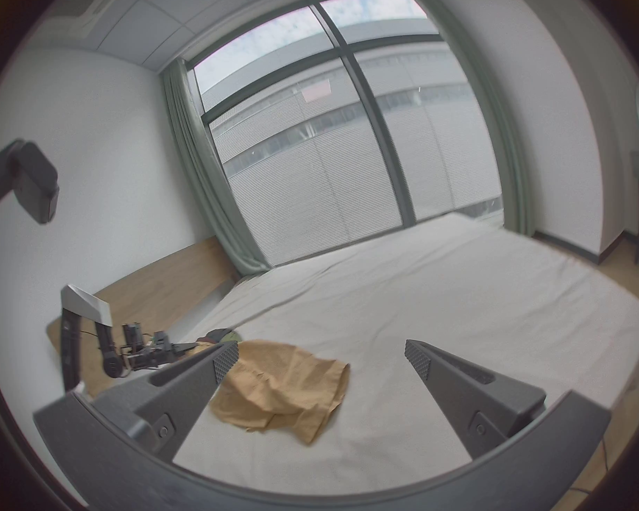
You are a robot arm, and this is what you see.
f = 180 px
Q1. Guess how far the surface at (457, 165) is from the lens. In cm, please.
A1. around 112.5 centimetres

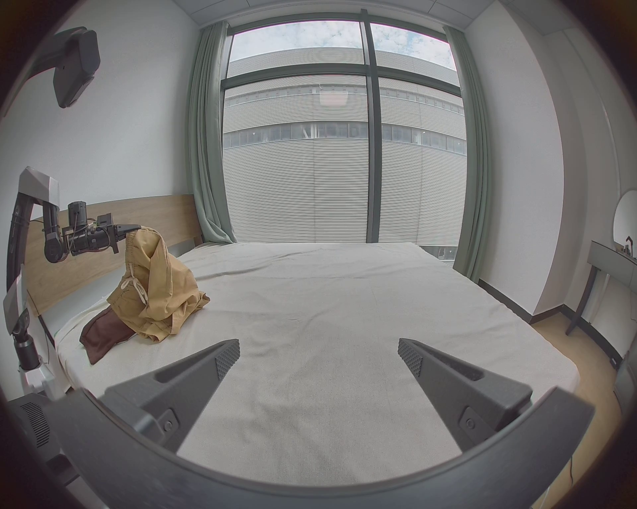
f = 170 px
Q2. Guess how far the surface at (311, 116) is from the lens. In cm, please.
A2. around 126.2 centimetres

